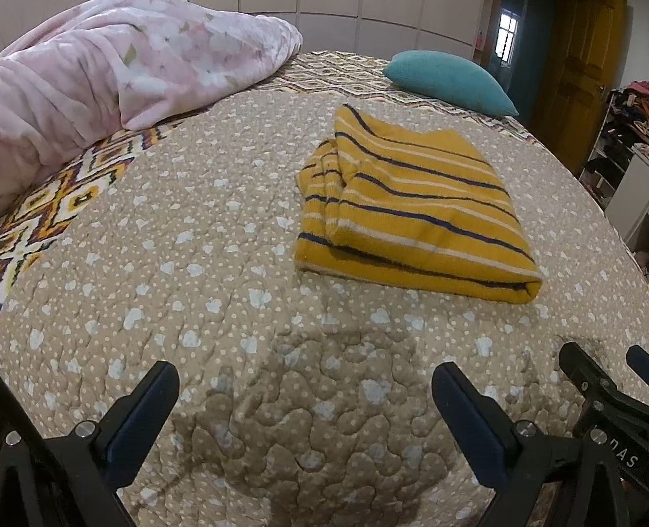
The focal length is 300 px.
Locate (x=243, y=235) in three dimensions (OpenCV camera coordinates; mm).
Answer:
(-70, -24, 254)

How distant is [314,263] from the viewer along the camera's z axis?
22.1 cm

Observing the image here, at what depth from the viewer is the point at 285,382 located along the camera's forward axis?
0.164 metres

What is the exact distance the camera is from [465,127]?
56.1 cm

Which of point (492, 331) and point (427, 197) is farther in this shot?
point (427, 197)

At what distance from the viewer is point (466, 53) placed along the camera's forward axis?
158.2 centimetres

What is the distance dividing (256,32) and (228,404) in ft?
2.762

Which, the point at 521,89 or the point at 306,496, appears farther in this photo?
the point at 521,89

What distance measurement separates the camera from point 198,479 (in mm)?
124

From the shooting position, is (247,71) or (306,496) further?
(247,71)

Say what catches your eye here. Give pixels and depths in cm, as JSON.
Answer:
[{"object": "mustard-yellow knitted garment", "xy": [412, 208], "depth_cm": 20.9}]

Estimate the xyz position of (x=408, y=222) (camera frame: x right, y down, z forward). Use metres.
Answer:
(0.058, -0.028, 0.200)

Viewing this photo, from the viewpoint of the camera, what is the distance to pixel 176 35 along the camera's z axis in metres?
0.404

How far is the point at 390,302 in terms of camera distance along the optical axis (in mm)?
217

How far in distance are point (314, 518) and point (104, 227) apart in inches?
12.15

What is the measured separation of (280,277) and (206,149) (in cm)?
25.3

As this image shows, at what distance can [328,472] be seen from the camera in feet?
0.450

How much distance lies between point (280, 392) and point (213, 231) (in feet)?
0.521
